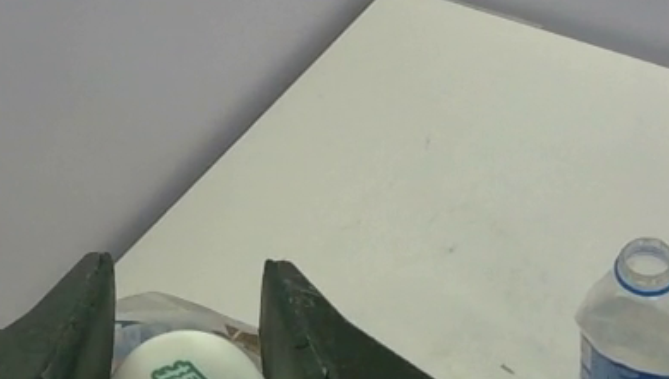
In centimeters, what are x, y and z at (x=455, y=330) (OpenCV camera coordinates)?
(10.1, 12.1, 67.1)

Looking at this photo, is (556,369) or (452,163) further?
(452,163)

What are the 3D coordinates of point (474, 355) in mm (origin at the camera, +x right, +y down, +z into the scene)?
(113, 139, 653)

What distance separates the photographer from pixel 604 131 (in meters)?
0.762

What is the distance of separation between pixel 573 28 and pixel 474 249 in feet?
0.935

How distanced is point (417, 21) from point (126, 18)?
37.1 cm

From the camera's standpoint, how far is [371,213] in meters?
0.763

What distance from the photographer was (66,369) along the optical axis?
89 millimetres

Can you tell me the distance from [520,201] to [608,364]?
0.262 metres

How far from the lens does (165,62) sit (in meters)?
0.751

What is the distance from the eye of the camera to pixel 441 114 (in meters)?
0.820

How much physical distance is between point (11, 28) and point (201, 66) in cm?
23.2

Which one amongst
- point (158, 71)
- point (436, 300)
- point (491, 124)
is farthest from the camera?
point (491, 124)

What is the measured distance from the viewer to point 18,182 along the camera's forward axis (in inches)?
26.27

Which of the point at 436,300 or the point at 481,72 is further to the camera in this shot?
the point at 481,72

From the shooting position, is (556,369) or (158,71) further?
(158,71)

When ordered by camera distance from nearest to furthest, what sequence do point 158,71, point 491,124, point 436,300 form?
point 436,300
point 158,71
point 491,124

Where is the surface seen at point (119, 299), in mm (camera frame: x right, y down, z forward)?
(-224, 114, 751)

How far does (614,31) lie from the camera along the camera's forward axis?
806mm

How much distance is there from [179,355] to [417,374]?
5.2cm

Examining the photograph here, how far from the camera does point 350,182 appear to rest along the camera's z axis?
792mm

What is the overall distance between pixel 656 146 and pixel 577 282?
161 mm

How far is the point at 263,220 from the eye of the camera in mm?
787
